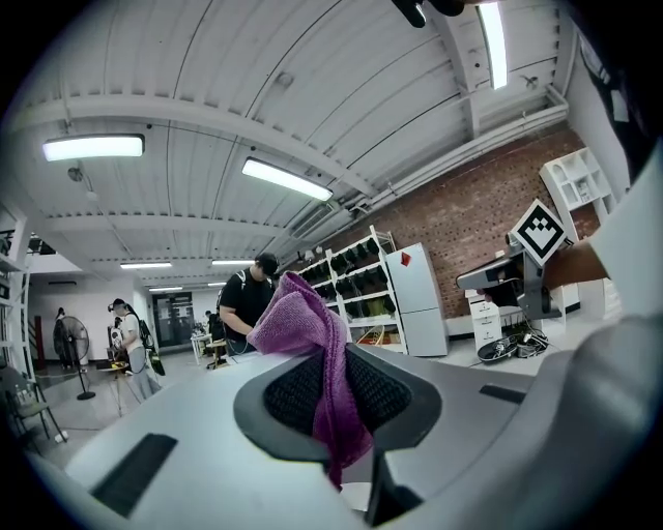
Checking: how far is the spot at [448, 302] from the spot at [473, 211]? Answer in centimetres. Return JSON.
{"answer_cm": 139.5}

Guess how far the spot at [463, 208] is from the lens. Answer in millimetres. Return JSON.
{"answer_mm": 1800}

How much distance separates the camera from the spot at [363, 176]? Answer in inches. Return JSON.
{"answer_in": 90.7}

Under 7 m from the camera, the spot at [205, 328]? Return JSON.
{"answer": true}

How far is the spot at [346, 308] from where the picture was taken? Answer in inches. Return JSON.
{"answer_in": 101.2}

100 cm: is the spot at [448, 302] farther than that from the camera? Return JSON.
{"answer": true}

